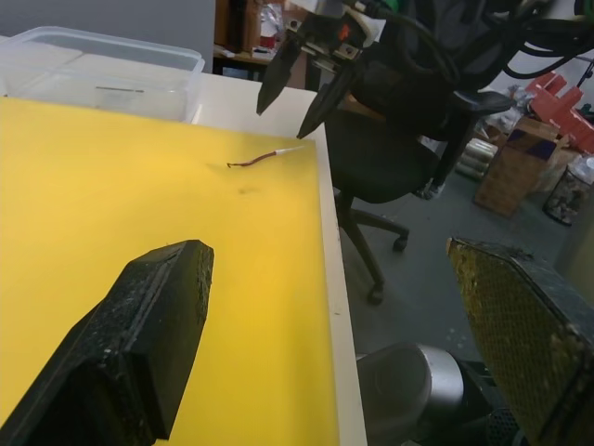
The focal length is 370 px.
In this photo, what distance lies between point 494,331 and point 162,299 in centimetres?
6.8

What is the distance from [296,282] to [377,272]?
0.94 metres

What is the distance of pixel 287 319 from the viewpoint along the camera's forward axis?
0.704 feet

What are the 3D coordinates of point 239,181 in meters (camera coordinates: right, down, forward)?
(-0.049, -0.035, 0.311)

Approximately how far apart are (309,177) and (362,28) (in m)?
0.13

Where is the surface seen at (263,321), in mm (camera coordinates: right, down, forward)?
(-20, 56, 210)

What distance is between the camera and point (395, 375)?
349 mm

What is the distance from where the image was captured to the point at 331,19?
28.9 cm

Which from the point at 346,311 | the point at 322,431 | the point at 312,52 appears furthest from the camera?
the point at 312,52

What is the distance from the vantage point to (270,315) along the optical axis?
21.4 cm

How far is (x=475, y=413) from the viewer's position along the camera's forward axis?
323 millimetres

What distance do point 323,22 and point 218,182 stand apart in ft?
0.50

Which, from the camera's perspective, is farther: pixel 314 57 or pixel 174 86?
pixel 174 86

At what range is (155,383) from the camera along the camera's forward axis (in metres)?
0.06

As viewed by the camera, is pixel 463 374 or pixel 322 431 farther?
pixel 463 374

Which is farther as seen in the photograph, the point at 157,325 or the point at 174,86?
the point at 174,86

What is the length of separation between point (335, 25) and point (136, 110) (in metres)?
0.24

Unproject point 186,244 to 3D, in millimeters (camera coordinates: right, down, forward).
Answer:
(-26, 5, 86)

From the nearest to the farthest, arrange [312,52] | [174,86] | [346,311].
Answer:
[346,311] < [312,52] < [174,86]

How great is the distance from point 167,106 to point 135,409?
0.40 m

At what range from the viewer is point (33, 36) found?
419 millimetres

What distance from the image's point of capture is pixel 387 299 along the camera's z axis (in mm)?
1106

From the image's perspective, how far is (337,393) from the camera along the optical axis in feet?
0.62
